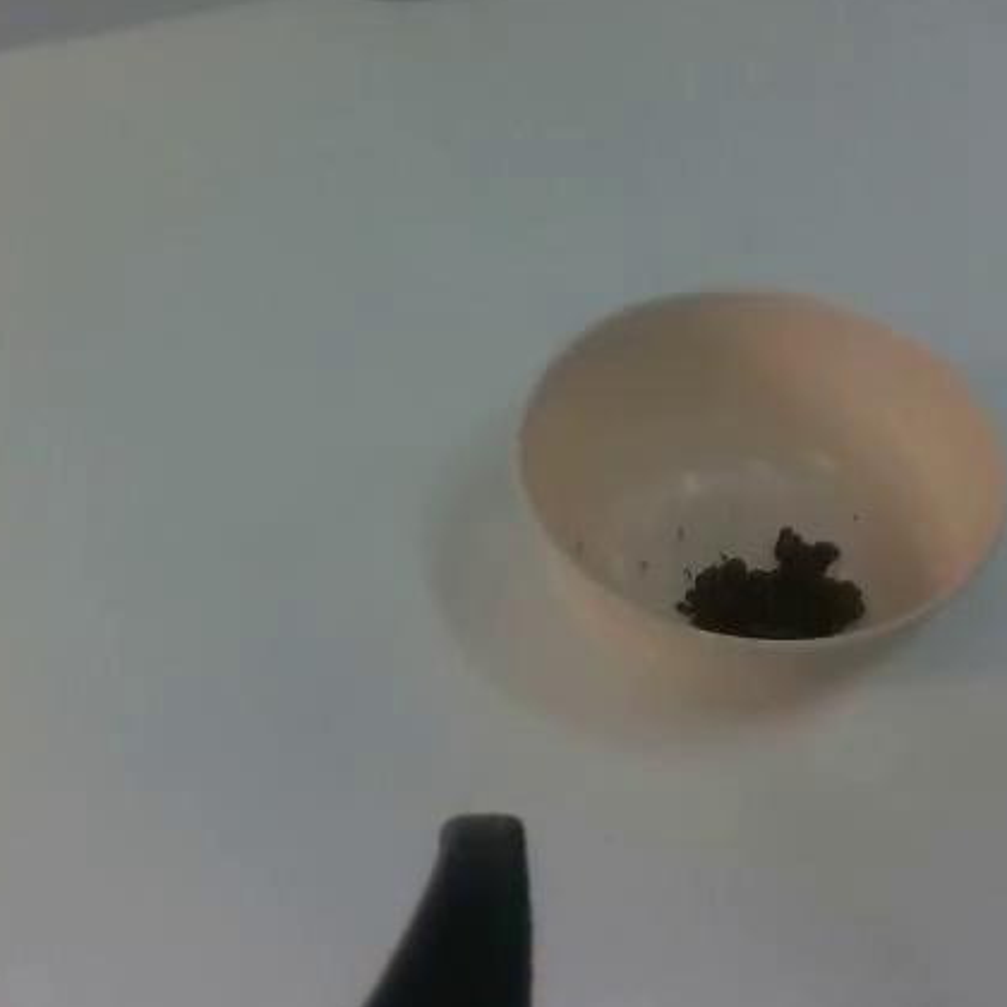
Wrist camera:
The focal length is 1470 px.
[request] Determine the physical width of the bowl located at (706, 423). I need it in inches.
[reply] 5.6 in
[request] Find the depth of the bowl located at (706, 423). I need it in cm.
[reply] 51.3 cm
